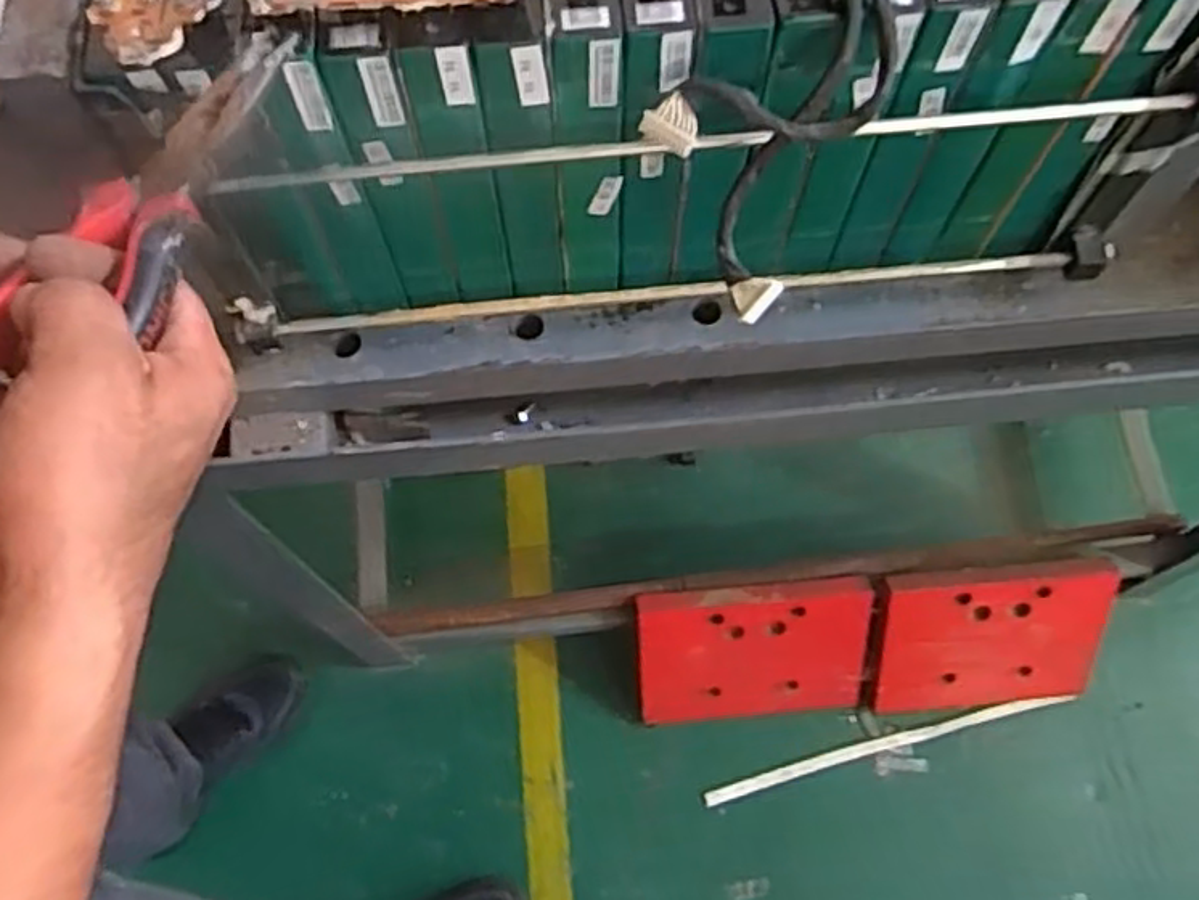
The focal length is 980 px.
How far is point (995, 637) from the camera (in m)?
1.17
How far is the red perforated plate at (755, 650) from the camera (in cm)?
118.0
